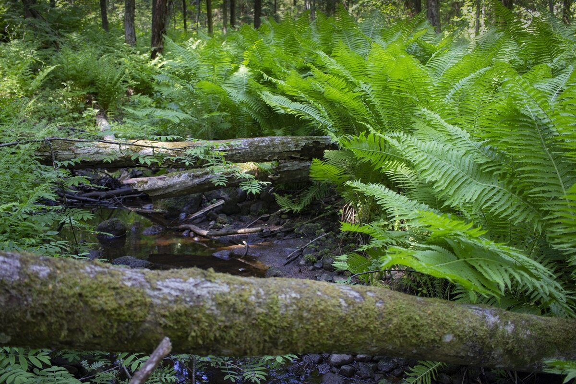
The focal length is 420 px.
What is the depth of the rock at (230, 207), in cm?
607.4
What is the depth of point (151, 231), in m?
5.699
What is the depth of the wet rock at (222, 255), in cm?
493.4
